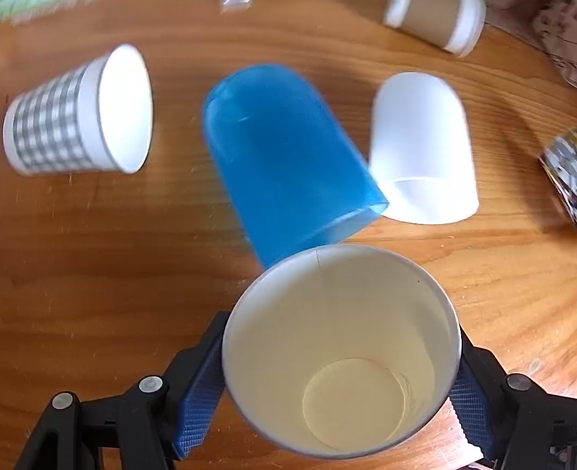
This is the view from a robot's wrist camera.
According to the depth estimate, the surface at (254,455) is 15.5 centimetres from the camera.
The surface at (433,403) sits 8.0 centimetres from the camera.
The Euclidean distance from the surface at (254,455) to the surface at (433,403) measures 12.2 centimetres.
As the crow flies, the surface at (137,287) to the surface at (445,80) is 30.8 centimetres.
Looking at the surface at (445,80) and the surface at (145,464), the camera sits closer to the surface at (145,464).
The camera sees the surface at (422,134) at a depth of 16.9 centimetres.
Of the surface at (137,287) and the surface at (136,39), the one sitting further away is the surface at (136,39).
